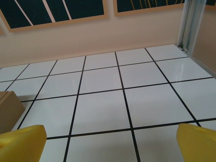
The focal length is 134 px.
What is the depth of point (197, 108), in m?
0.22
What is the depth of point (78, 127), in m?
0.22
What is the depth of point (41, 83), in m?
0.35
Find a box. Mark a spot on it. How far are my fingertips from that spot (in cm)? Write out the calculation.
Where the fingertips would meet: pixel (110, 131), depth ≈ 9.3 cm
Box: pixel (8, 109), depth ≈ 23.5 cm
Forward = object depth − fingertip depth = 23.5 − 9.3 = 14.2 cm
Right of the fingertips ≈ -17.9 cm
Down from the fingertips ≈ 1.4 cm
Distance = √(forward² + right² + down²) = √(14.2² + (-17.9)² + 1.4²) = 22.9 cm
